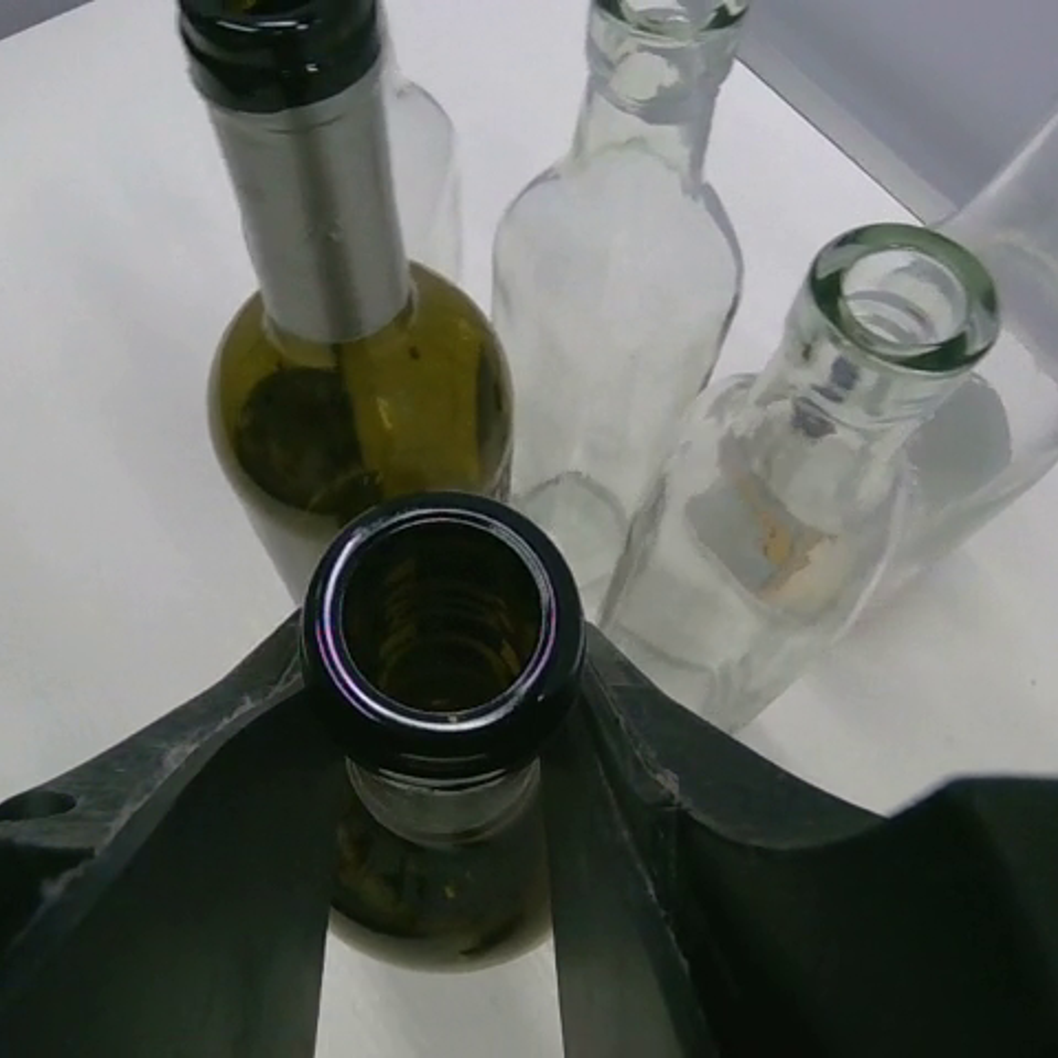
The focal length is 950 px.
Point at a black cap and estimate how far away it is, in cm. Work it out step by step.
Pixel: (283, 54)
Edges: (190, 56), (378, 56)
Size in pixels = 378 − 190 = 188 px
Physical size ≈ 2.6 cm
Distance = focal length × physical size / size in pixels = 950 × 2.6 / 188 = 13.1 cm
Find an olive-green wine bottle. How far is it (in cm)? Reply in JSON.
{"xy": [360, 391], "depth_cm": 19.6}
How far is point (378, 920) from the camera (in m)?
0.160
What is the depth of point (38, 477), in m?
0.424
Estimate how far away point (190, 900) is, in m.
0.065
